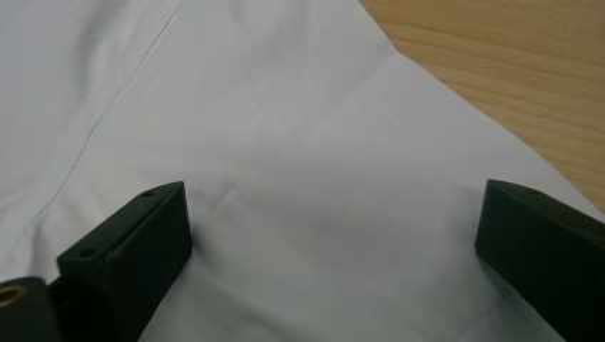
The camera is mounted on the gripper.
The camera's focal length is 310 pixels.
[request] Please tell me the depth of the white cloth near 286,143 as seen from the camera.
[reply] 11.6cm.
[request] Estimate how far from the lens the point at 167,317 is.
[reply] 8.9cm.
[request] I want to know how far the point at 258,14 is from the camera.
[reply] 14.0cm.
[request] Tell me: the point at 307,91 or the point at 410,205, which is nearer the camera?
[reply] The point at 410,205.
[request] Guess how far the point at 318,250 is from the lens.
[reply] 9.8cm.
